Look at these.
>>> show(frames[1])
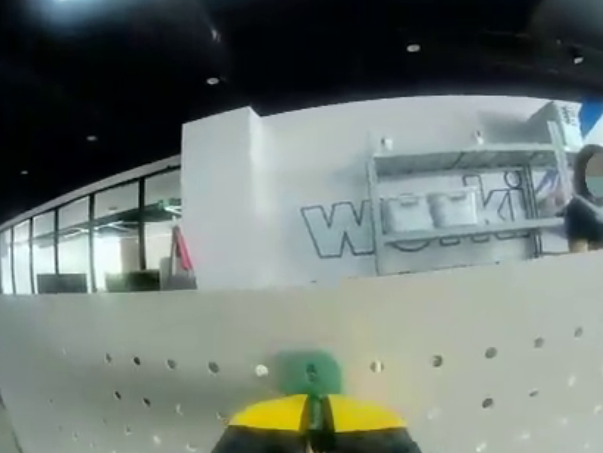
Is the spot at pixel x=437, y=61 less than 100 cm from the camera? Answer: no
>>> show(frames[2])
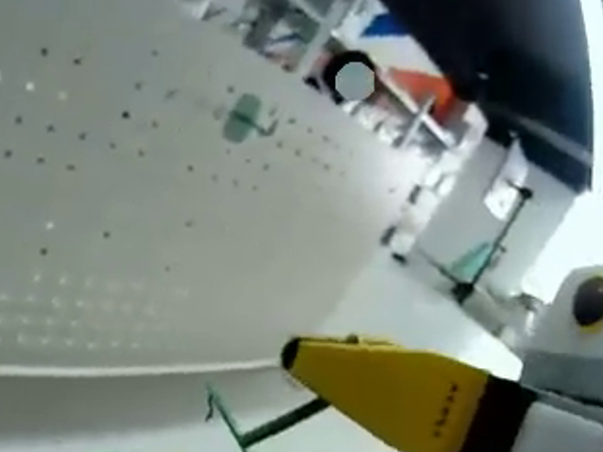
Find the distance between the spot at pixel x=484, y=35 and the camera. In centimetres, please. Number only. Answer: 322.1
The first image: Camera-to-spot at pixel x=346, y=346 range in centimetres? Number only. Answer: 12.1
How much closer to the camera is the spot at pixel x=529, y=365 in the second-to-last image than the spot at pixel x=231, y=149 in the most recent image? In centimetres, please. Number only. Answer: 26.1
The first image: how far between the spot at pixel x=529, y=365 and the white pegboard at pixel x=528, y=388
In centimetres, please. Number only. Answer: 1.2
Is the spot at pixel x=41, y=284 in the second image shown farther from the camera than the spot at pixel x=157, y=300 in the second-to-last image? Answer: yes
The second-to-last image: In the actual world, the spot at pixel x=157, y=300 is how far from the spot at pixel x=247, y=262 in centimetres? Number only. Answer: 241.5
